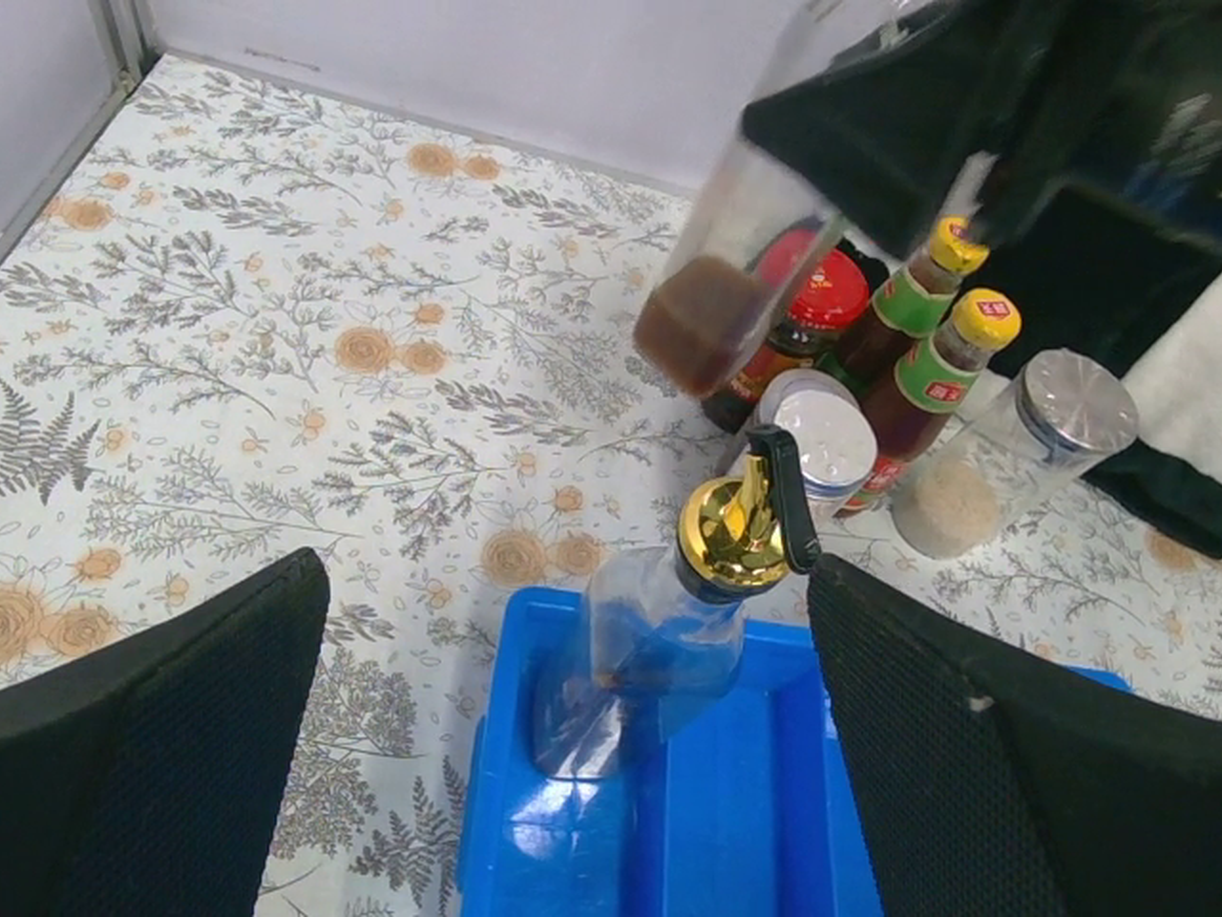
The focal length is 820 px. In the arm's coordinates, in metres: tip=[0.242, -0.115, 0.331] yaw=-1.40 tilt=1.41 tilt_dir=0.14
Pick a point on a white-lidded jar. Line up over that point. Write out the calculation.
White-lidded jar: pixel (806, 402)
Spot straight below the gripper: (469, 794)
Error right in the image ≈ 0.153 m
Error up in the image ≈ 0.181 m
Image right, in the arm's axes = (cos(yaw), sin(yaw)) = (cos(-1.40), sin(-1.40)) = (0.170, -0.985)
Image up, in the arm's axes = (-sin(yaw), cos(yaw)) = (0.985, 0.170)
Move = error right * image right + error up * image up = 0.153 * (0.170, -0.985) + 0.181 * (0.985, 0.170) = (0.204, -0.120) m
New position = tip + move = (0.242, -0.115) + (0.204, -0.120) = (0.446, -0.235) m
Length of the move = sqrt(0.204^2 + (-0.120)^2) = 0.237 m
Lined up before moving (within 0.02 m)? 0.237 >= 0.02, so no
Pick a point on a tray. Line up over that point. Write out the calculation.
Tray: pixel (716, 831)
Spot straight below the gripper: (469, 794)
Error right in the image ≈ 0.139 m
Error up in the image ≈ -0.004 m
Image right, in the arm's axes = (cos(yaw), sin(yaw)) = (cos(-1.40), sin(-1.40)) = (0.170, -0.985)
Image up, in the arm's axes = (-sin(yaw), cos(yaw)) = (0.985, 0.170)
Move = error right * image right + error up * image up = 0.139 * (0.170, -0.985) + (-0.004) * (0.985, 0.170) = (0.020, -0.138) m
New position = tip + move = (0.242, -0.115) + (0.020, -0.138) = (0.262, -0.253) m
Length of the move = sqrt(0.020^2 + (-0.138)^2) = 0.139 m
Lined up before moving (within 0.02 m)? 0.139 >= 0.02, so no
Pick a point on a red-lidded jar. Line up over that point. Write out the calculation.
Red-lidded jar: pixel (833, 297)
Spot straight below the gripper: (469, 794)
Error right in the image ≈ 0.190 m
Error up in the image ≈ 0.271 m
Image right, in the arm's axes = (cos(yaw), sin(yaw)) = (cos(-1.40), sin(-1.40)) = (0.170, -0.985)
Image up, in the arm's axes = (-sin(yaw), cos(yaw)) = (0.985, 0.170)
Move = error right * image right + error up * image up = 0.190 * (0.170, -0.985) + 0.271 * (0.985, 0.170) = (0.299, -0.141) m
New position = tip + move = (0.242, -0.115) + (0.299, -0.141) = (0.541, -0.256) m
Length of the move = sqrt(0.299^2 + (-0.141)^2) = 0.331 m
Lined up before moving (within 0.02 m)? 0.331 >= 0.02, so no
